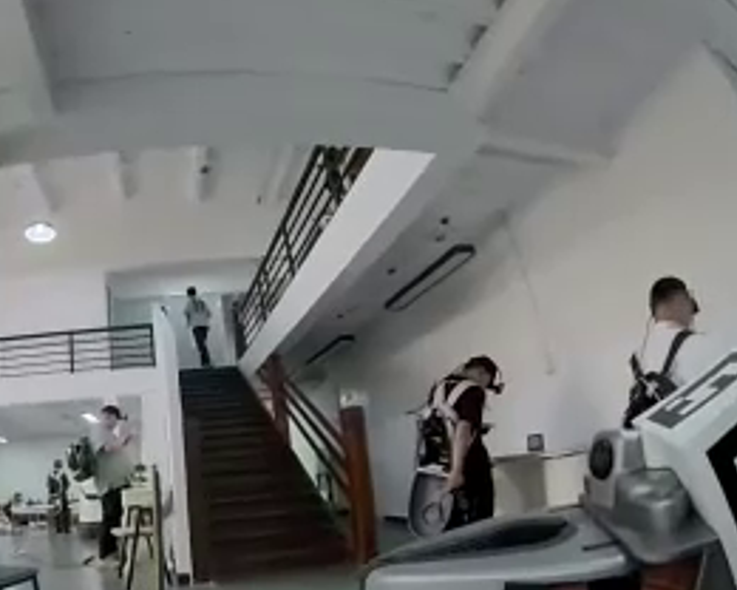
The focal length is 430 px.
**Question:** Could you estimate how far the point at (395, 313) is from the camera in m? Number only.
**Answer:** 5.29

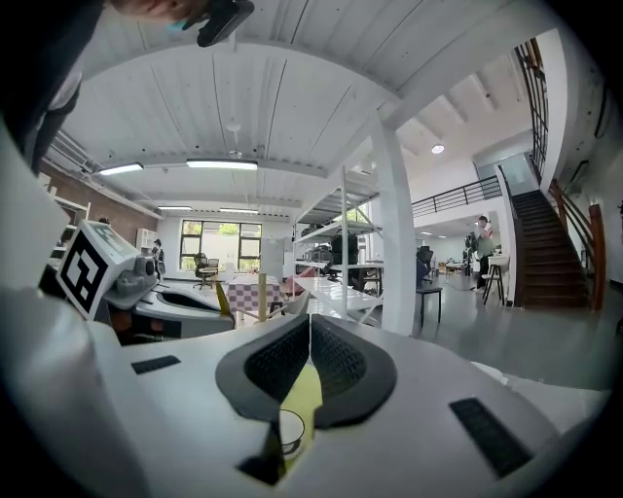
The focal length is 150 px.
**Question:** Could you estimate how far the point at (247, 234) is from the camera in m? Number only.
**Answer:** 4.87

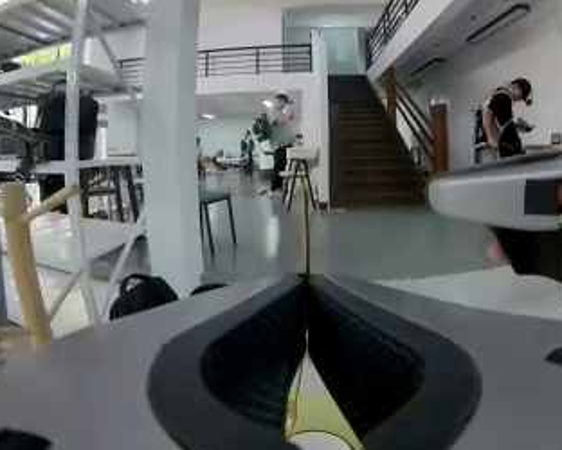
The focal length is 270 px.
**Question:** Could you estimate how far the point at (80, 164) is from the camera in m? Number only.
**Answer:** 0.98

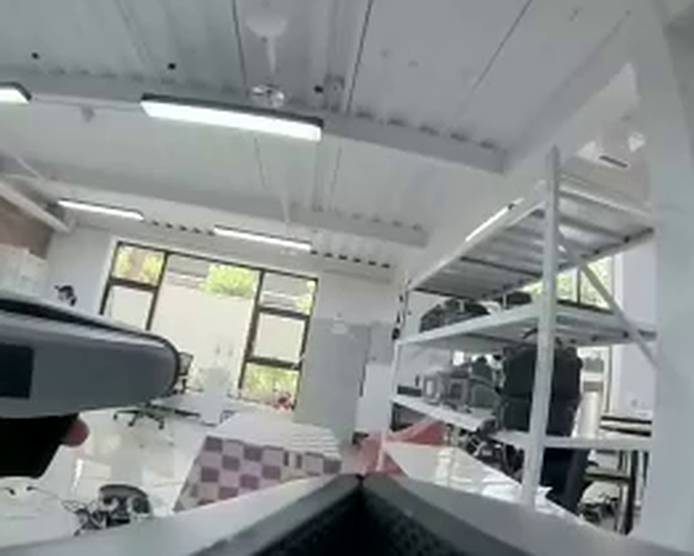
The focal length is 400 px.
**Question:** Could you estimate how far the point at (464, 86) is from the camera in m? Number only.
**Answer:** 2.24

